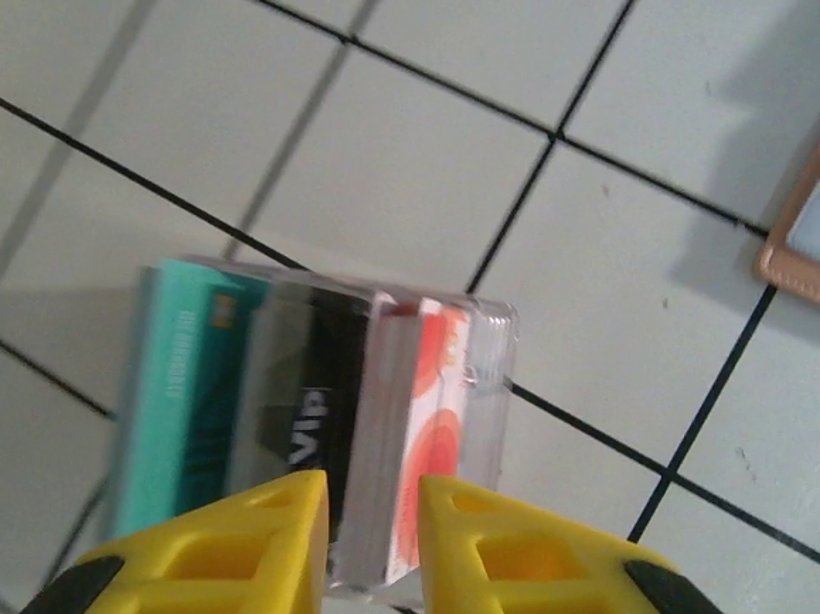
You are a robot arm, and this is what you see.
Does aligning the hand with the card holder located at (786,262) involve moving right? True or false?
true
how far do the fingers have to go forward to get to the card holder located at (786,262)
approx. 12.4 cm
